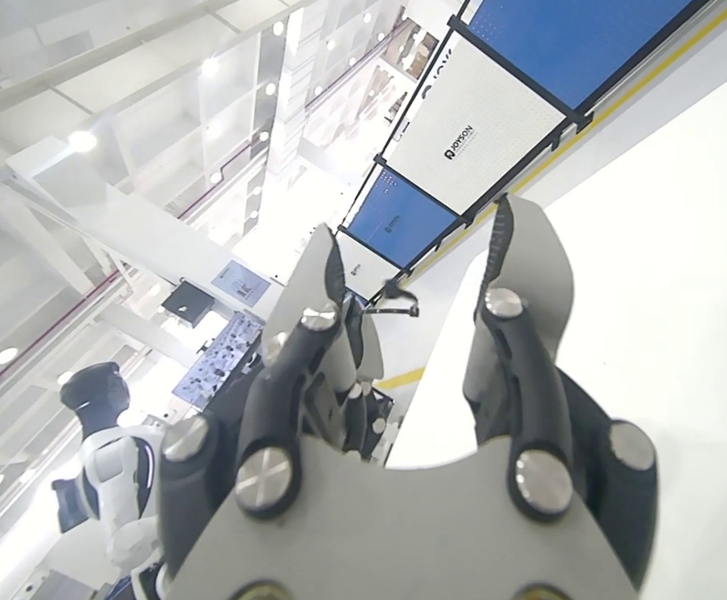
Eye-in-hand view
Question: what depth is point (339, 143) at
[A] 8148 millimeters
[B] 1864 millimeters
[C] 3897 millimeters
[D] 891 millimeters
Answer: A

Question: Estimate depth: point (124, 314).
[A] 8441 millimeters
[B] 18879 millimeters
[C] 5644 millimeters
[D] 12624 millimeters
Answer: A

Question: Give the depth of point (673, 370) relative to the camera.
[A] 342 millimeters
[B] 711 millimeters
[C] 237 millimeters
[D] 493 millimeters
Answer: C

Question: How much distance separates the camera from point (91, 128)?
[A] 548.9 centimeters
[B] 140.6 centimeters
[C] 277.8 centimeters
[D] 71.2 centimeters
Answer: A

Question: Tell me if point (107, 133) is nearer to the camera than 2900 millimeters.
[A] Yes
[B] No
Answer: B

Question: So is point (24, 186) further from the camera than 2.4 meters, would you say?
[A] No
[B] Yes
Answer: B

